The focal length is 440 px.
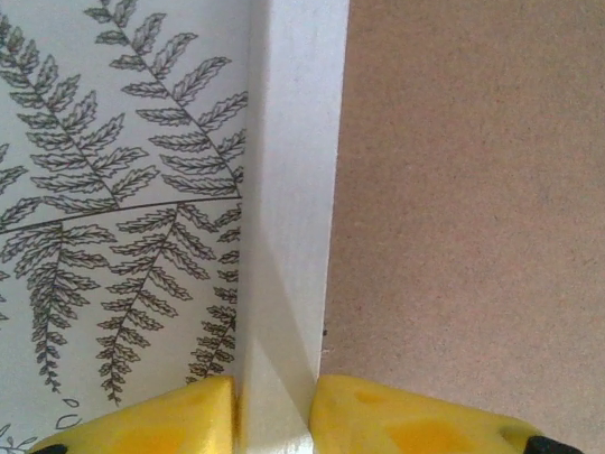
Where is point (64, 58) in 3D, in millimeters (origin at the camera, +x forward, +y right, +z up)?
(81, -45, 32)

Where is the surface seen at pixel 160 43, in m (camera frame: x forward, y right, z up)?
(0.086, -0.028, 0.036)

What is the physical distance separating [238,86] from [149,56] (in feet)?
0.060

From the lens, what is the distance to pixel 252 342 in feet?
0.290

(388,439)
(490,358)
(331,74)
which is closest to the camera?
(388,439)

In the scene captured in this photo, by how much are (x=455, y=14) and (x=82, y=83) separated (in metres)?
0.083

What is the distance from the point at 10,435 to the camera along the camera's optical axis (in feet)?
0.287

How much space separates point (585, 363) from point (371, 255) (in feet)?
0.247

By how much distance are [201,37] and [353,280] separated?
63 millimetres

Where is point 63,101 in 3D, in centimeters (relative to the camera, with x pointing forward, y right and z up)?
(8.2, -4.6, 2.4)

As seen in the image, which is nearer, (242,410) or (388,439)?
(388,439)

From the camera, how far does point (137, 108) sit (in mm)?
86

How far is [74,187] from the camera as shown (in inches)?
3.35

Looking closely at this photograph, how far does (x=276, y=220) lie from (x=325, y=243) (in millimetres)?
12

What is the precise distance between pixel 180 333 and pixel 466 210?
0.243 feet

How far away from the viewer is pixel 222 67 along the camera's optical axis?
0.090 meters

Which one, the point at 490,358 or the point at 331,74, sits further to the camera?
the point at 490,358

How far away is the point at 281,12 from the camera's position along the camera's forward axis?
8.3cm

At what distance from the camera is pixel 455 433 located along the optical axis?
0.227 feet

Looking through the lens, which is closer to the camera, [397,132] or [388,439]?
[388,439]

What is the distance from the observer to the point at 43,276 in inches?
3.36

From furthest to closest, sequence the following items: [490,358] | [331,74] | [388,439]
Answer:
[490,358], [331,74], [388,439]

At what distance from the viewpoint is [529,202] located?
0.370 ft
